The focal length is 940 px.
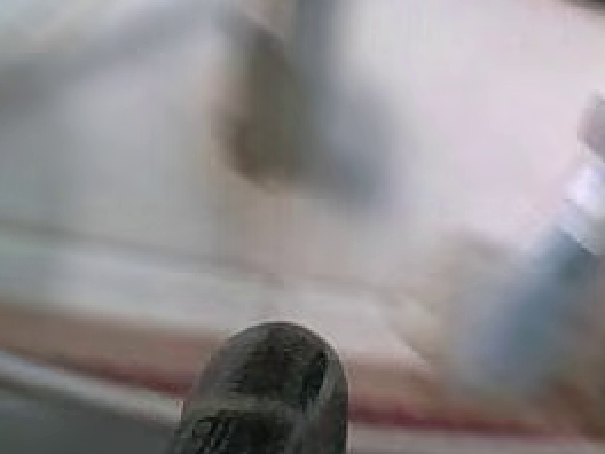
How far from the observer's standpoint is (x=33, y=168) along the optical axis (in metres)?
0.466

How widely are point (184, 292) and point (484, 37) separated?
0.198 m

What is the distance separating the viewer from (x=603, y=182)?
1.303ft

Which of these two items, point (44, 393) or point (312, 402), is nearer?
point (312, 402)

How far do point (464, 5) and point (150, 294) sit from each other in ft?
0.698

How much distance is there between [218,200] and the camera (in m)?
0.473

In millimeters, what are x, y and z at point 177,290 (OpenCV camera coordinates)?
(-62, 33, 483)

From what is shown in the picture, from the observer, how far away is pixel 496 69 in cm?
46.0

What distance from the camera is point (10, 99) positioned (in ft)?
1.502

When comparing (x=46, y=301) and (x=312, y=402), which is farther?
(x=46, y=301)

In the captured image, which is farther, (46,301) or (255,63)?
(46,301)

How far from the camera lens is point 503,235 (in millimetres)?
480

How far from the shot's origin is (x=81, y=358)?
1.419ft

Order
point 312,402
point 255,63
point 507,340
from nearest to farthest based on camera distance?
point 312,402
point 255,63
point 507,340

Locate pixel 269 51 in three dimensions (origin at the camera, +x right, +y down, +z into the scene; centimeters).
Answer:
(-1.2, -7.0, 38.5)

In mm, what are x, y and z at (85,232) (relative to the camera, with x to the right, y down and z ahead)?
(-105, 4, 475)

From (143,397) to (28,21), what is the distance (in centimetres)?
18.0

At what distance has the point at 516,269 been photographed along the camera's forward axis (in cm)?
42.1

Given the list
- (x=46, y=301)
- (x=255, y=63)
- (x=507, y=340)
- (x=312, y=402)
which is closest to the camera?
(x=312, y=402)

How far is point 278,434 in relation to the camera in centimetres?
7.4

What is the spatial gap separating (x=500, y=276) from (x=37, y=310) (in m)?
0.229

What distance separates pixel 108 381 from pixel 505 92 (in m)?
0.235

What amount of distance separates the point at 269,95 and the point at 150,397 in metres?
0.139
